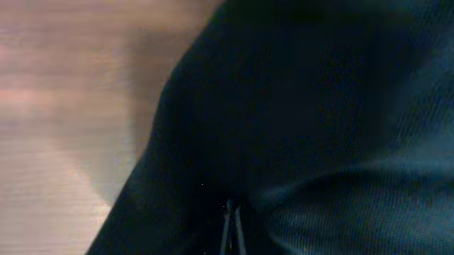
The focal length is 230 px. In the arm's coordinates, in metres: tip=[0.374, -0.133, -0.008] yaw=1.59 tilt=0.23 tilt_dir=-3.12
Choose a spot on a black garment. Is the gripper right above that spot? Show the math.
Black garment: pixel (305, 119)
Spot straight below the gripper: (227, 195)
Gap right in the picture ≈ 0.033 m
Gap up in the picture ≈ 0.036 m
Picture right, in the arm's axes = (cos(yaw), sin(yaw)) = (cos(1.59), sin(1.59)) = (-0.019, 1.000)
Picture up, in the arm's axes = (-sin(yaw), cos(yaw)) = (-1.000, -0.019)
Move = gap right × picture right + gap up × picture up = 0.033 × (-0.019, 1.000) + 0.036 × (-1.000, -0.019) = (-0.037, 0.032) m
Goal = tip + move = (0.374, -0.133) + (-0.037, 0.032) = (0.337, -0.101) m
Length of the move = √((-0.037)² + 0.032²) = 0.049 m
Lined up (within 0.02 m)? 0.049 ≥ 0.02, so no
